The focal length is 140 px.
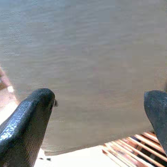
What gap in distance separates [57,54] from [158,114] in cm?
15.4

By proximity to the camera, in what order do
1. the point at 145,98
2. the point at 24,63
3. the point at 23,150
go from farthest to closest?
the point at 24,63
the point at 145,98
the point at 23,150

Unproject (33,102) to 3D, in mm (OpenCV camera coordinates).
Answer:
(-26, 10, 74)

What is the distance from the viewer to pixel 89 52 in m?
0.20

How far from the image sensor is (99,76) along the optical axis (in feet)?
0.72

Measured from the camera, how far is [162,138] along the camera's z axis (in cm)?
7.8

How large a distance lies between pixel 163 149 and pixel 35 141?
0.07m

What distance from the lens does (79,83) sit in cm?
21.9

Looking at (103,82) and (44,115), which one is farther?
(103,82)

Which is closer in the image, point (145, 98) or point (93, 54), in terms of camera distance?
point (145, 98)

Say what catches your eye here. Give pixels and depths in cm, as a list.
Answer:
- grey door [90, 52]: 20.2 cm

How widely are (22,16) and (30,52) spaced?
50 mm

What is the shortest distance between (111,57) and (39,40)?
104mm

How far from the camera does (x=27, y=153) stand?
65mm

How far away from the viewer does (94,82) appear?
0.22 m

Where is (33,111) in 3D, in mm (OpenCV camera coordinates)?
(-25, 14, 70)

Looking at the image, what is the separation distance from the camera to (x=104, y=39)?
0.20 m

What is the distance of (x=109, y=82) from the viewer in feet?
0.74
